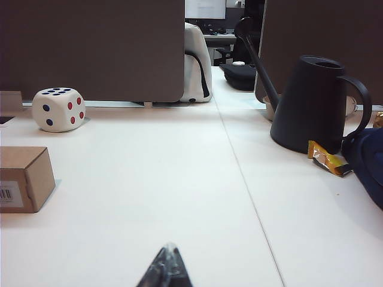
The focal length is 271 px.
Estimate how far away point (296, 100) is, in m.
0.526
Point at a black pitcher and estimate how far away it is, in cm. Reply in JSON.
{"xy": [314, 105], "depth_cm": 50.8}
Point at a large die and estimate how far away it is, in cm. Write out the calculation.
Position in the image: (57, 109)
Edge pixels: (58, 87), (58, 132)
Size in the image = 132 − 87 = 45 px
Real size ≈ 10.3 cm
Distance from the camera = focal length × real size / size in the image = 271 × 10.3 / 45 = 62.0 cm
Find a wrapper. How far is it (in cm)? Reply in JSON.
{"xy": [328, 158], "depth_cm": 48.9}
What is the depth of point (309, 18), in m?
0.650
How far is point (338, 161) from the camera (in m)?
0.492
